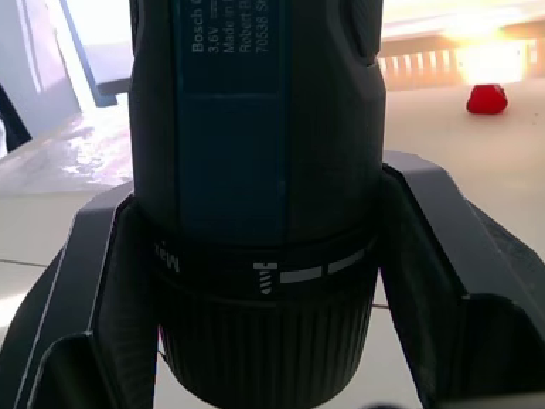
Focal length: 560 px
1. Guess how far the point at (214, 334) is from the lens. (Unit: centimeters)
8.4
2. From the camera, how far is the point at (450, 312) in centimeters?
6.6
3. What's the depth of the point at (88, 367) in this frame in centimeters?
6.2
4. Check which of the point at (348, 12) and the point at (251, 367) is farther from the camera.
point at (251, 367)
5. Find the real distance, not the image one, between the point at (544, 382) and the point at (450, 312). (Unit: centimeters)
1.1
